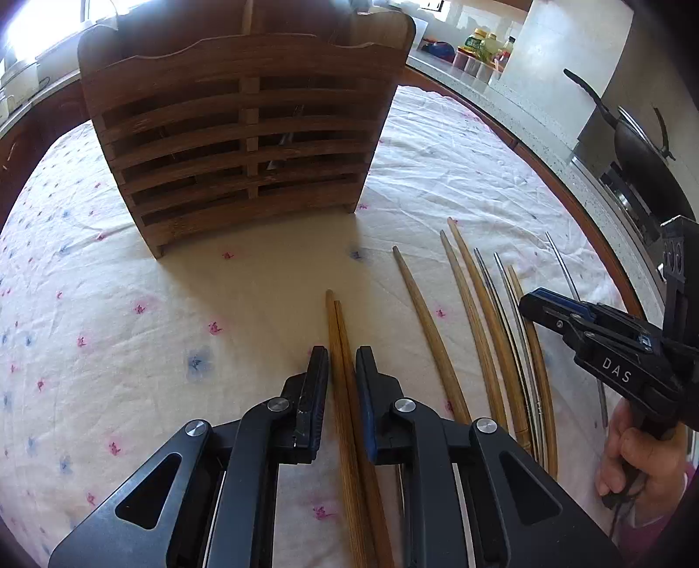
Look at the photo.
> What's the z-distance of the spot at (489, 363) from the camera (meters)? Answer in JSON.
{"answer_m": 0.138}
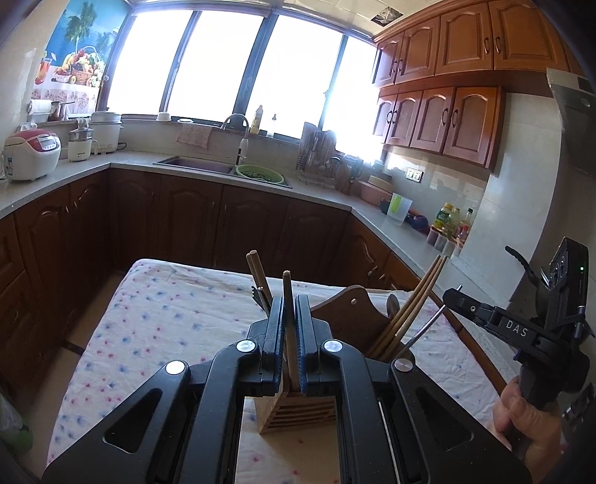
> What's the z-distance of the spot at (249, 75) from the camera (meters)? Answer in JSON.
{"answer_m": 1.452}
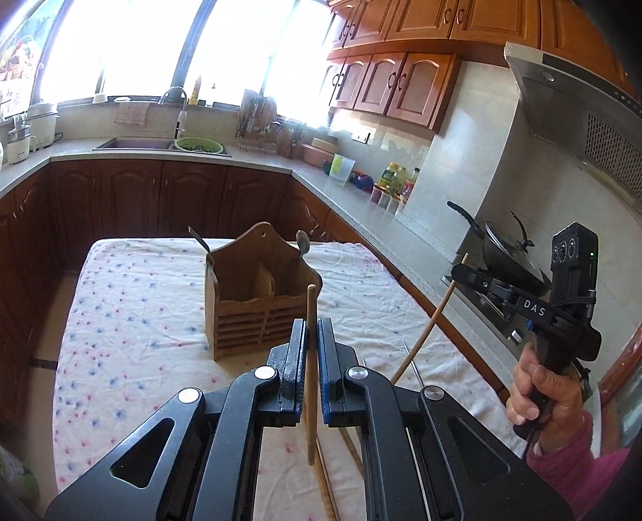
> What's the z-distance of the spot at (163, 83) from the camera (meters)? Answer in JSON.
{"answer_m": 1.216}
